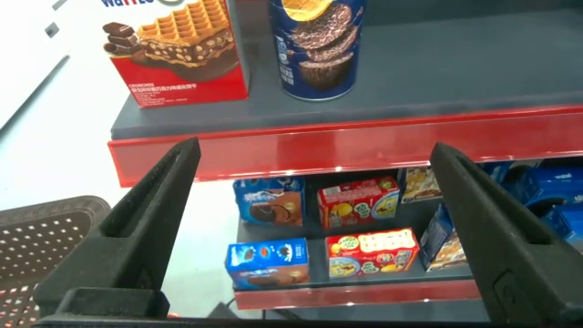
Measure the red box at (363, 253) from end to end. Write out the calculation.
Real size ≈ 14.2 cm
Edge pixels: (328, 257), (418, 248)
Size in the image = √((418 − 328)² + (257 − 248)²) = 90 px
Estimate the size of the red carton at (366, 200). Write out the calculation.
Real size ≈ 14.4 cm
Edge pixels: (320, 209), (398, 195)
Size in the image = √((398 − 320)² + (209 − 195)²) = 79 px
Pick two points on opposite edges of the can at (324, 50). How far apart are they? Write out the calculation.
Real size ≈ 6.0 cm
Edge pixels: (276, 50), (358, 50)
Size in the image = 358 − 276 = 82 px
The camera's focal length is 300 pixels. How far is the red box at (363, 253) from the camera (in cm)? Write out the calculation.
Distance from the camera = focal length × real size ÷ size in the image = 300 × 14.2 ÷ 90 = 47.3 cm
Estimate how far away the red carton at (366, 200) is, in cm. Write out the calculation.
Distance from the camera = focal length × real size ÷ size in the image = 300 × 14.4 ÷ 79 = 54.7 cm
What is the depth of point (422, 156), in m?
0.23
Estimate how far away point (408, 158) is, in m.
0.23
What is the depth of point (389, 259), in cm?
47.9
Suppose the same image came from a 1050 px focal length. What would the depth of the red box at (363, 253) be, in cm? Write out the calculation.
Distance from the camera = focal length × real size ÷ size in the image = 1050 × 14.2 ÷ 90 = 165.7 cm
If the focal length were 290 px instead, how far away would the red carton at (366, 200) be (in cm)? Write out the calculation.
Distance from the camera = focal length × real size ÷ size in the image = 290 × 14.4 ÷ 79 = 52.9 cm
